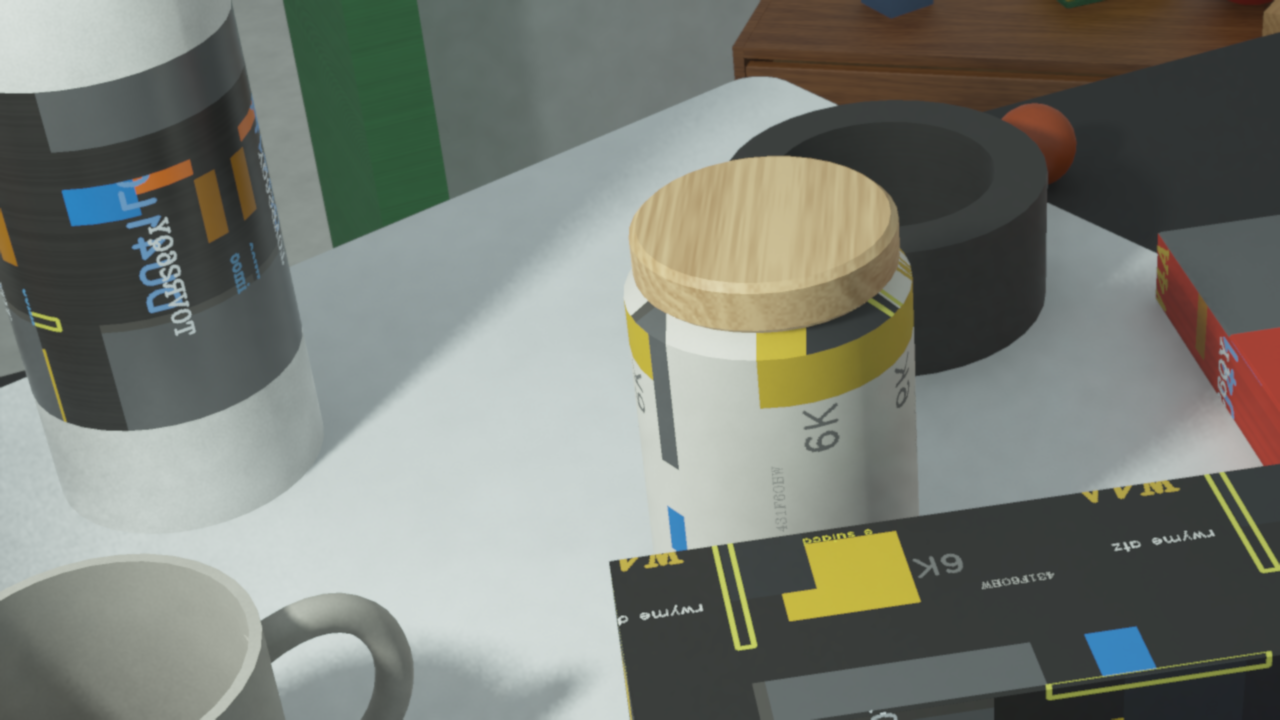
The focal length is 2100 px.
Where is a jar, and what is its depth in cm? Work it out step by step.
Pixel: (771, 353)
Edges: (631, 364), (913, 331)
Size in pixels = √((913 − 631)² + (364 − 331)²) = 284 px
Physical size ≈ 7.6 cm
Depth = focal length × physical size / size in pixels = 2100 × 7.6 / 284 = 56.2 cm
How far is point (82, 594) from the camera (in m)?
0.52
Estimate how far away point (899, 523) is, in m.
0.52
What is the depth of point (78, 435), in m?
0.65
